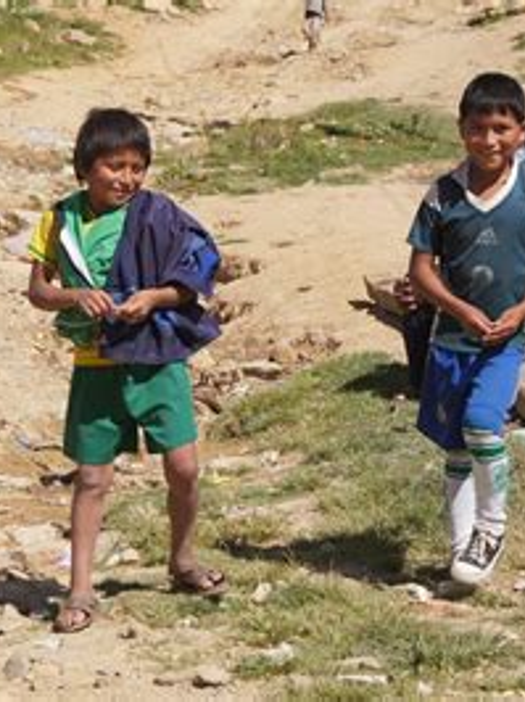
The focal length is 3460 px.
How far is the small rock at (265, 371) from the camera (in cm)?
1679.7
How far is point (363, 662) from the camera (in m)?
8.258
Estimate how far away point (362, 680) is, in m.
8.008
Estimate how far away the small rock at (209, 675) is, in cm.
815.6
